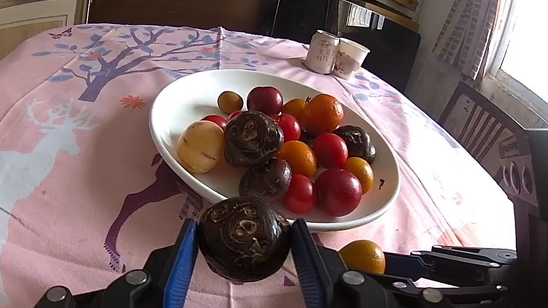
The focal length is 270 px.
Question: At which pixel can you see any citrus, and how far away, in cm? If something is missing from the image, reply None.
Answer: (364, 256), 15 cm

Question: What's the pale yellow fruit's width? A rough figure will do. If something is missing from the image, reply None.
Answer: 4 cm.

